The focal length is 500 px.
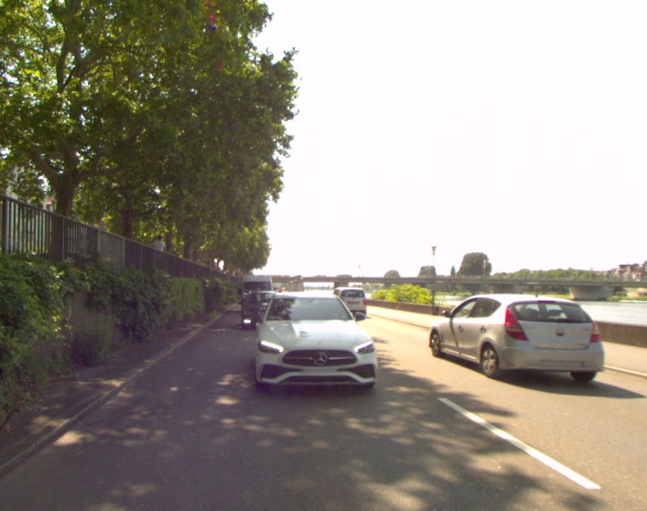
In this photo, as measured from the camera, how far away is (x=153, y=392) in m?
7.56

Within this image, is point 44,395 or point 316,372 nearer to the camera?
point 44,395

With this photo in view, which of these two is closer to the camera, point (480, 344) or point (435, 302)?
point (480, 344)

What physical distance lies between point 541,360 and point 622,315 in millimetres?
1426

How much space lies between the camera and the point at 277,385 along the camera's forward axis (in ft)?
23.9

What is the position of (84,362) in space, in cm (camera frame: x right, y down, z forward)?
(-435, 193, 843)

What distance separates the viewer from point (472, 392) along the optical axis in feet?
27.5

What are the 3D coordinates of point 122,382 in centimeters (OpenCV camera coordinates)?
(-330, 208, 768)

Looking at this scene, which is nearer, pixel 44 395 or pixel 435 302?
pixel 44 395

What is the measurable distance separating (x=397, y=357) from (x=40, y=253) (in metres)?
8.19

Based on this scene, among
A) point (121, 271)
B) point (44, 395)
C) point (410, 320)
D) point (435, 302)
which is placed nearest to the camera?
point (44, 395)

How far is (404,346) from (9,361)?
11289 millimetres

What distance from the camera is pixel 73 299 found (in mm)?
7717

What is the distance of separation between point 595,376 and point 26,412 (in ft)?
23.9

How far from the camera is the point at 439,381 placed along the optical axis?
9142mm

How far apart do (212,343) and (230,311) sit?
18293 mm

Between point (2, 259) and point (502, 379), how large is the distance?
775cm

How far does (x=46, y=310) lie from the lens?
611 cm

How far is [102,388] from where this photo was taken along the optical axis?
23.6 feet

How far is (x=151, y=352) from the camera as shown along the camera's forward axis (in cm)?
1125

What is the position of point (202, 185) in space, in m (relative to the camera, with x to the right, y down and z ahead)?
(-4.53, -2.55, 18.15)

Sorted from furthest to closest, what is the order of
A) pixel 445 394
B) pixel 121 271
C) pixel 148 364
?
pixel 121 271
pixel 148 364
pixel 445 394

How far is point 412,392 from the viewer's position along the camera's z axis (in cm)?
798
